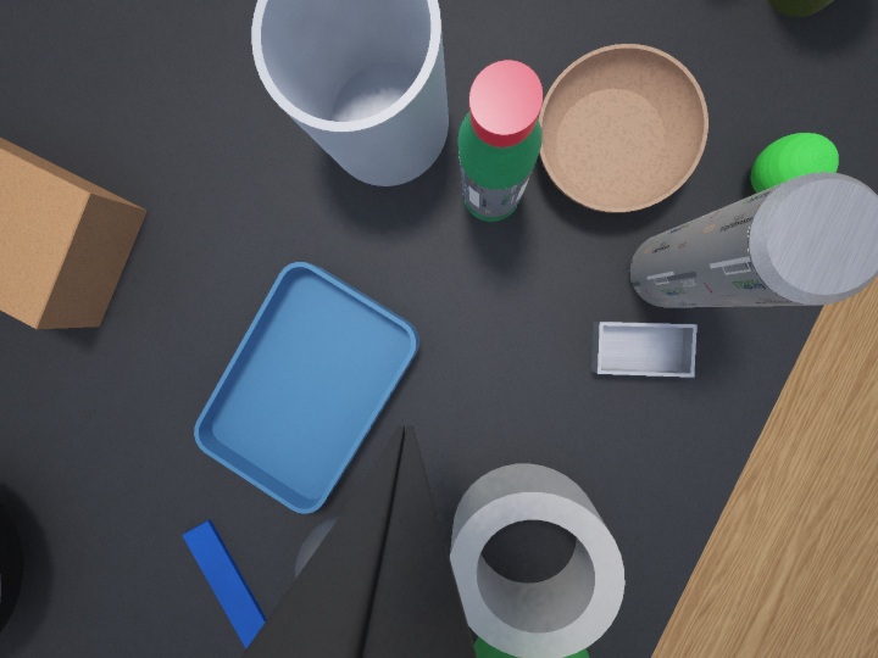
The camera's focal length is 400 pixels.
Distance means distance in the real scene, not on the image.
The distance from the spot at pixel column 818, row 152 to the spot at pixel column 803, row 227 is 134 mm.
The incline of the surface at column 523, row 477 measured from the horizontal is 90°.
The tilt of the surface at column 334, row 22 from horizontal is 89°.
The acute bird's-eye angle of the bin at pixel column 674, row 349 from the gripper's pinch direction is 1°.
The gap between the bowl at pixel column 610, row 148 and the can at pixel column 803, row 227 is 19 mm.
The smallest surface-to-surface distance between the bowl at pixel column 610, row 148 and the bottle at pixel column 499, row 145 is 12 mm.
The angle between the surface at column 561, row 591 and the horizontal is 90°.
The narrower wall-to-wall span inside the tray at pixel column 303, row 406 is 109 mm.
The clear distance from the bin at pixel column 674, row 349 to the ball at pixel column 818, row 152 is 93 mm.
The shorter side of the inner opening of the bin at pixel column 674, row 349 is 32 mm.
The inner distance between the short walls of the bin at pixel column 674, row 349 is 60 mm.
